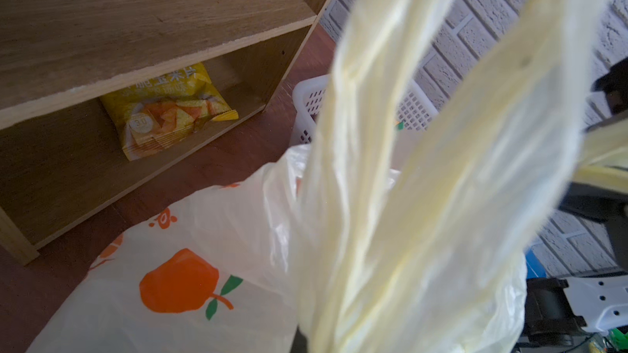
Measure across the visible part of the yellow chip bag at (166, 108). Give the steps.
Real size: about 11.8 cm
Edges: (117, 129), (215, 88)
Size in the image = sqrt((215 - 117)^2 + (129 - 88)^2) = 106 px
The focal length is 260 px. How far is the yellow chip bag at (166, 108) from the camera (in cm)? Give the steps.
Depth = focal length * real size / size in the image = 260 * 11.8 / 106 = 28.9 cm
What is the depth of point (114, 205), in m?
0.27
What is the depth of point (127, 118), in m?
0.27
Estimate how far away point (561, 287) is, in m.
0.38
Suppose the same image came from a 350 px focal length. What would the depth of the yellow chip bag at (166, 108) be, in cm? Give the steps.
Depth = focal length * real size / size in the image = 350 * 11.8 / 106 = 39.0 cm
